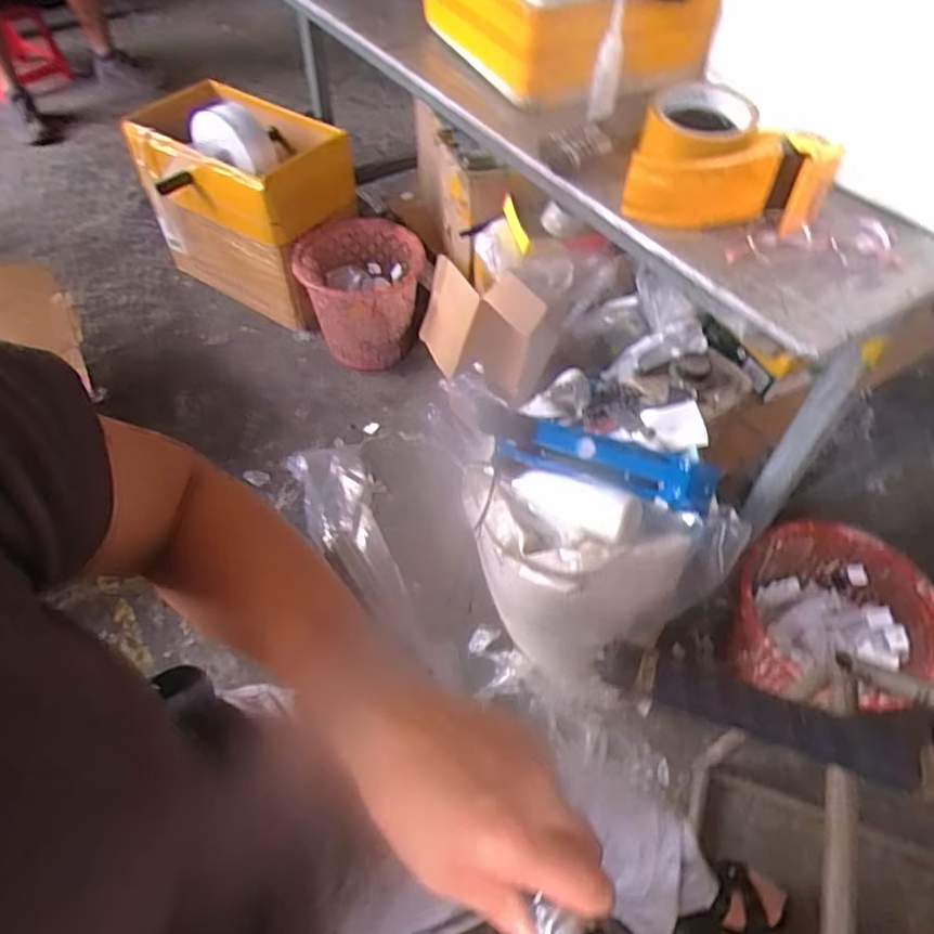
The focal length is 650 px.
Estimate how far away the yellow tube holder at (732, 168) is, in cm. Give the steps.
Opposite edges: (631, 157), (843, 157)
Physical size ~ 18.3 cm
Size in the image = 843 - 631 = 212 px
Depth = focal length * physical size / size in the image = 650 * 18.3 / 212 = 56.1 cm
